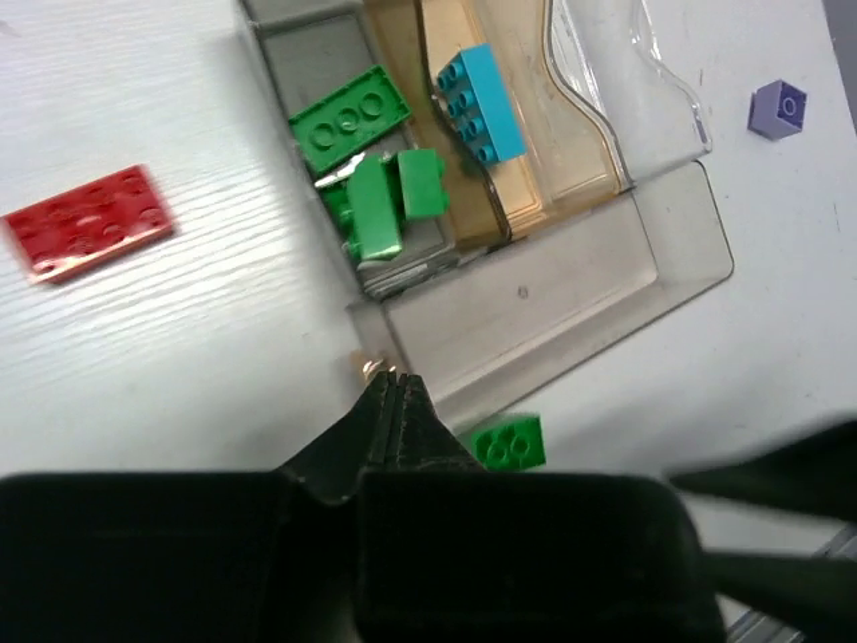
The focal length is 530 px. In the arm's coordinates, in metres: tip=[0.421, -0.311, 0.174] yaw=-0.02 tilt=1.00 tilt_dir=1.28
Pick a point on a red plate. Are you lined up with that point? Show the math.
Red plate: pixel (87, 221)
Spot straight below the gripper: (304, 372)
Offset right in the image: about -0.103 m
Offset up in the image: about 0.069 m
Image right, in the arm's axes = (cos(yaw), sin(yaw)) = (cos(-0.02), sin(-0.02)) = (1.000, -0.020)
Image up, in the arm's axes = (-sin(yaw), cos(yaw)) = (0.020, 1.000)
Move = offset right * image right + offset up * image up = -0.103 * (1.000, -0.020) + 0.069 * (0.020, 1.000) = (-0.102, 0.071) m
New position = tip + move = (0.421, -0.311) + (-0.102, 0.071) = (0.319, -0.240) m
Length of the move = sqrt((-0.102)^2 + 0.071^2) = 0.124 m
Lined up (within 0.02 m)? 0.124 >= 0.02, so no
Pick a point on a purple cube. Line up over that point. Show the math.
Purple cube: pixel (778, 107)
Spot straight below the gripper: (304, 372)
Offset right in the image: about 0.350 m
Offset up in the image: about 0.201 m
Image right, in the arm's axes = (cos(yaw), sin(yaw)) = (cos(-0.02), sin(-0.02)) = (1.000, -0.020)
Image up, in the arm's axes = (-sin(yaw), cos(yaw)) = (0.020, 1.000)
Move = offset right * image right + offset up * image up = 0.350 * (1.000, -0.020) + 0.201 * (0.020, 1.000) = (0.354, 0.194) m
New position = tip + move = (0.421, -0.311) + (0.354, 0.194) = (0.775, -0.117) m
Length of the move = sqrt(0.354^2 + 0.194^2) = 0.404 m
Lined up already (within 0.02 m)? 0.404 >= 0.02, so no
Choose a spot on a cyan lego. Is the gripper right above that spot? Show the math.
Cyan lego: pixel (478, 101)
Spot straight below the gripper: (304, 372)
Offset right in the image: about 0.085 m
Offset up in the image: about 0.151 m
Image right, in the arm's axes = (cos(yaw), sin(yaw)) = (cos(-0.02), sin(-0.02)) = (1.000, -0.020)
Image up, in the arm's axes = (-sin(yaw), cos(yaw)) = (0.020, 1.000)
Move = offset right * image right + offset up * image up = 0.085 * (1.000, -0.020) + 0.151 * (0.020, 1.000) = (0.088, 0.149) m
New position = tip + move = (0.421, -0.311) + (0.088, 0.149) = (0.509, -0.162) m
Length of the move = sqrt(0.088^2 + 0.149^2) = 0.173 m
Lined up (within 0.02 m)? 0.173 >= 0.02, so no
